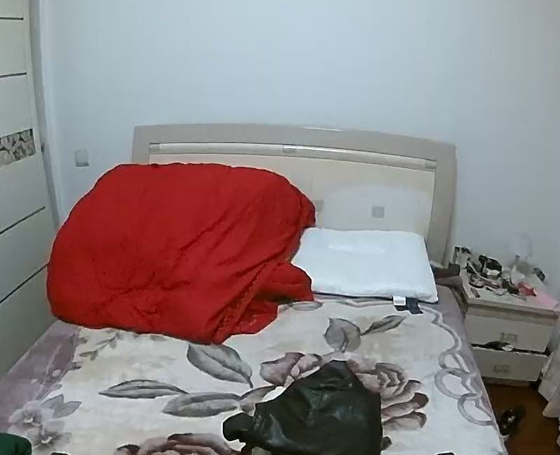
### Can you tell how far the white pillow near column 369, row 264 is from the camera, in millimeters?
1593

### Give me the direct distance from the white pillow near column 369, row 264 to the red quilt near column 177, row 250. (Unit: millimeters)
710

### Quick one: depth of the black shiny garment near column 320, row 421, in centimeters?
78.5

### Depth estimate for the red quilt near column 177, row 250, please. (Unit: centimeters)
135.9

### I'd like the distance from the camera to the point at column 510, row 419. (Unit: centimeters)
140.4

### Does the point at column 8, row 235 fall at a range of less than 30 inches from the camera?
No.

